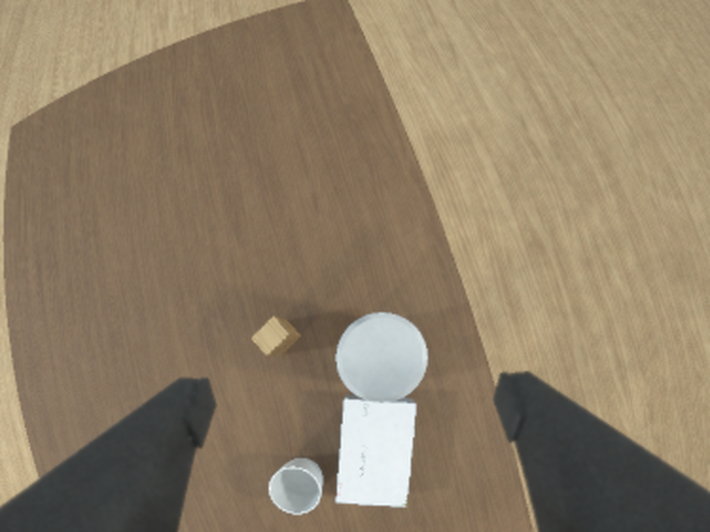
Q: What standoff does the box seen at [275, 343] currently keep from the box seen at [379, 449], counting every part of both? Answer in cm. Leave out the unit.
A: 7.5
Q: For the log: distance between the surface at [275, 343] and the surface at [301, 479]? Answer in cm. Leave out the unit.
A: 15.3
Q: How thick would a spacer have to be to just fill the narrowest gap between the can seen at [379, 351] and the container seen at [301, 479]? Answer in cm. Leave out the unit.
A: 9.4
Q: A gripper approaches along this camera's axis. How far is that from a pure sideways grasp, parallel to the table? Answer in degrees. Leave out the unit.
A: 79
